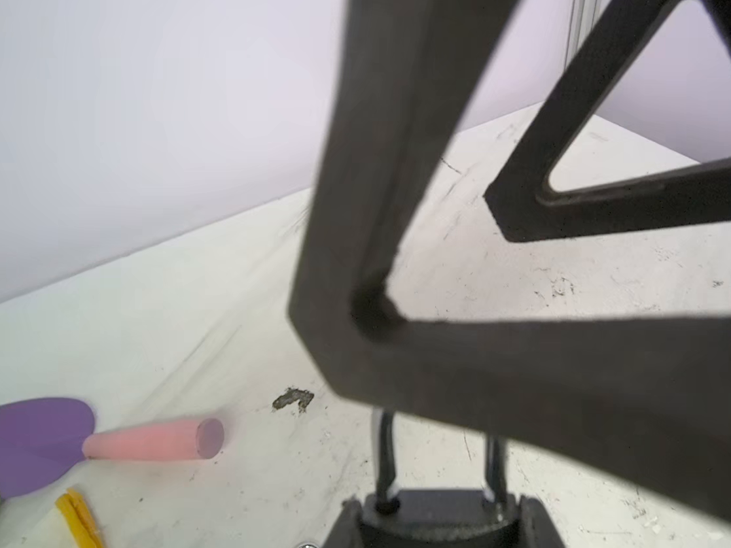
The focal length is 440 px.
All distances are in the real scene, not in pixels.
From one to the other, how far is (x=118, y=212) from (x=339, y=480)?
390 millimetres

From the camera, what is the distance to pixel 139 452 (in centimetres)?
33.5

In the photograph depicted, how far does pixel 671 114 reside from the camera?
58.4cm

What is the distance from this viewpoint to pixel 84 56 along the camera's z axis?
1.511ft

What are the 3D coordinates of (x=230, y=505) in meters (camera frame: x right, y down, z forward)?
(-0.087, 0.146, 0.318)

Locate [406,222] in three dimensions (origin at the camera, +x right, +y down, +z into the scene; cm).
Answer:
(0.5, -0.5, 4.6)

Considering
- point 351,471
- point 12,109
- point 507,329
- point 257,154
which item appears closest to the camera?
point 507,329

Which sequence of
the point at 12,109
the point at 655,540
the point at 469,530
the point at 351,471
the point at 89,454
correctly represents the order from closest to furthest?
the point at 469,530 → the point at 655,540 → the point at 351,471 → the point at 89,454 → the point at 12,109

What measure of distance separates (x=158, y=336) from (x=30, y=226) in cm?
19.2

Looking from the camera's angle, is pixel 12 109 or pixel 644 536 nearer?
pixel 644 536

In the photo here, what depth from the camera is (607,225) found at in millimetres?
98

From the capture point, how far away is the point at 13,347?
46.2cm

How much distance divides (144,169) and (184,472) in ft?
1.055

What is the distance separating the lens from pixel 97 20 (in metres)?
0.450

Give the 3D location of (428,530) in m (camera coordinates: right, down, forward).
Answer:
(0.013, 0.047, 0.085)

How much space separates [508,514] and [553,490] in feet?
0.777

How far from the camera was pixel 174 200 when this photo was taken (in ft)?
1.839

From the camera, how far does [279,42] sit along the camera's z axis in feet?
1.694

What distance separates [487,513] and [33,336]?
0.500 metres

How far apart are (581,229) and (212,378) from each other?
0.357 m

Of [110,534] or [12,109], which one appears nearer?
[110,534]

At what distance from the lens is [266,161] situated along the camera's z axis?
0.579 m

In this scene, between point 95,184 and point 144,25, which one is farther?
point 95,184
